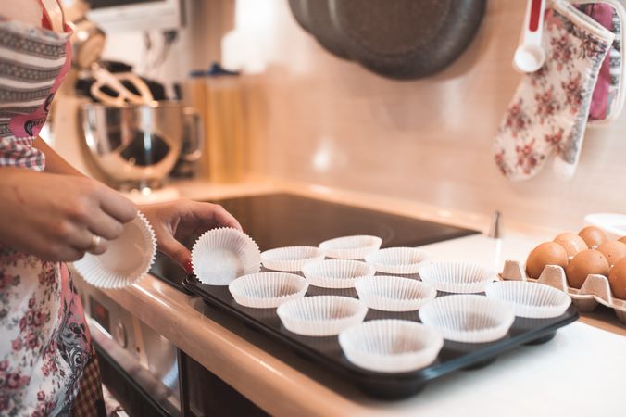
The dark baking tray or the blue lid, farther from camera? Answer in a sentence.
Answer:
That would be the blue lid.
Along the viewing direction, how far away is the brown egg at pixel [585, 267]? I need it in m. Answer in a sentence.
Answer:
I'd say 0.87 m.
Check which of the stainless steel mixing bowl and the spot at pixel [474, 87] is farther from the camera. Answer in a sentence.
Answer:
I think the stainless steel mixing bowl.
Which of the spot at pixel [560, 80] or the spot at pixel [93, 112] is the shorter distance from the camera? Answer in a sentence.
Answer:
Pretty sure it's the spot at pixel [560, 80].
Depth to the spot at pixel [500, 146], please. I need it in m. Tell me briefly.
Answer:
About 1.18 m from the camera.
